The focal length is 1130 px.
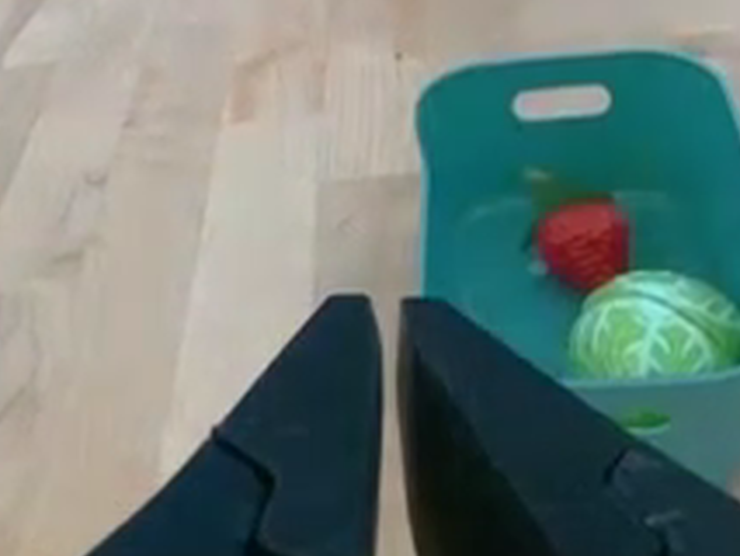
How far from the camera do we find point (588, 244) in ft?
1.24

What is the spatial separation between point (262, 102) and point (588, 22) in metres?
0.16

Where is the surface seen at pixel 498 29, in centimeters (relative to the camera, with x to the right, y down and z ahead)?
(6.1, -11.9, 53.5)

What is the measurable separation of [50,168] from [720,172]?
11.25 inches

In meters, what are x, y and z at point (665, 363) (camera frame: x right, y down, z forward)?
(0.080, 0.022, 0.318)

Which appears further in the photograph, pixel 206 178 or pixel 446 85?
pixel 206 178

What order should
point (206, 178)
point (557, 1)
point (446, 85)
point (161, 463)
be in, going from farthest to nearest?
point (557, 1) → point (206, 178) → point (446, 85) → point (161, 463)

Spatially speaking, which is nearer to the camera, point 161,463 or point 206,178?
point 161,463

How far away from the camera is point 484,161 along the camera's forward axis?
1.350ft

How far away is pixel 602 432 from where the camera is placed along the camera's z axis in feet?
0.26

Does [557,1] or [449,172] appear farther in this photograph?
[557,1]

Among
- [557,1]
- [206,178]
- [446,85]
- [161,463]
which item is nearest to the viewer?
[161,463]

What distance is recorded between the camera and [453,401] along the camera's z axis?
0.279 feet

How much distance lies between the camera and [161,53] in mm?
561

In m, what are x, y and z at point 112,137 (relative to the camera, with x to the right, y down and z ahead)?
(-0.119, -0.066, 0.511)

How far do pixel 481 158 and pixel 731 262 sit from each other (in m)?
0.09

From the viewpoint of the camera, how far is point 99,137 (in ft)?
1.68

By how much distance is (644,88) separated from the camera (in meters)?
0.40

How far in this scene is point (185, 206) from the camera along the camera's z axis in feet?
1.52

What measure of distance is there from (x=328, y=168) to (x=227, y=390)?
12.5cm

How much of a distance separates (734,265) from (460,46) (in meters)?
0.21

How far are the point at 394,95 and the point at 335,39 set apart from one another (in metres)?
0.06

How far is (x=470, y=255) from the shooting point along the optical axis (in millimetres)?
413
